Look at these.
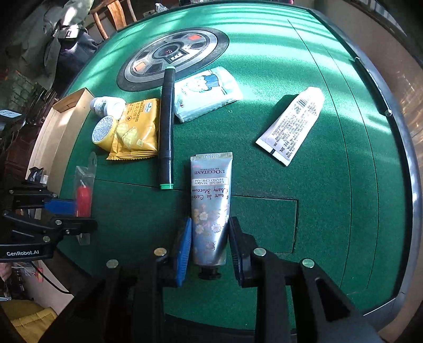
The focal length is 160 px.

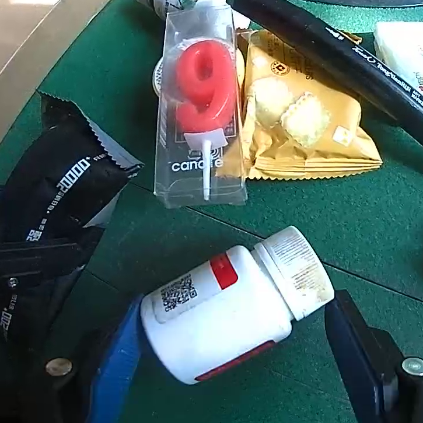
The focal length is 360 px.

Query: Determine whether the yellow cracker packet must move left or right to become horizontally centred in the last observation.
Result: left
